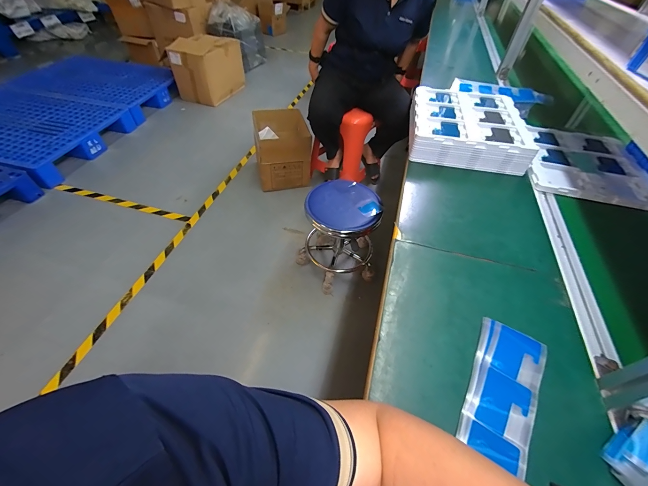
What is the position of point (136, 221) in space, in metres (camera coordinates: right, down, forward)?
(-0.961, -0.109, 1.440)

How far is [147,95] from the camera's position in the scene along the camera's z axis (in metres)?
2.103

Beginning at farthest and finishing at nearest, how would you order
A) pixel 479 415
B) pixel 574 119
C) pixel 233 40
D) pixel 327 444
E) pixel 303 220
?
1. pixel 233 40
2. pixel 303 220
3. pixel 574 119
4. pixel 479 415
5. pixel 327 444

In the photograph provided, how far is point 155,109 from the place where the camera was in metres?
2.183

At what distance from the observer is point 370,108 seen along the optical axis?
1.437m

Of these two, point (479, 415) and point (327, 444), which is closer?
point (327, 444)

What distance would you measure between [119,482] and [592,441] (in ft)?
1.595

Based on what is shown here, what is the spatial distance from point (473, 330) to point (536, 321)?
0.108 meters

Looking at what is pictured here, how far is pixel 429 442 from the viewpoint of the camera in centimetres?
24.4

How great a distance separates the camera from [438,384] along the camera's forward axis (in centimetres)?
37.8

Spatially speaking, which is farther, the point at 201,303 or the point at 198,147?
the point at 198,147

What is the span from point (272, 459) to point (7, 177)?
79.11 inches

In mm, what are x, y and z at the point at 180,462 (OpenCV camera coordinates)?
(-75, 114, 146)

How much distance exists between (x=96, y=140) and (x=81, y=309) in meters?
1.115

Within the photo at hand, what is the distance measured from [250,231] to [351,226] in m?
0.725

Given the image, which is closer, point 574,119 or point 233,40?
point 574,119

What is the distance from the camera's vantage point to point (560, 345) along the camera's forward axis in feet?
1.363

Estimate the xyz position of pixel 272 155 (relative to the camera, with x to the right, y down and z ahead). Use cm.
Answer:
(-28.2, -48.1, 154.5)

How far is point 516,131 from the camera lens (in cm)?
70.2

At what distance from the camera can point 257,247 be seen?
1515mm

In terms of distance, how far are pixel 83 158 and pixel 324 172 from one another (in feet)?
4.962

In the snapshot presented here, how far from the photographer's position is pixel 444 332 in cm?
42.8

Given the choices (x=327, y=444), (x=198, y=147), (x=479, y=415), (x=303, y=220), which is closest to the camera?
(x=327, y=444)
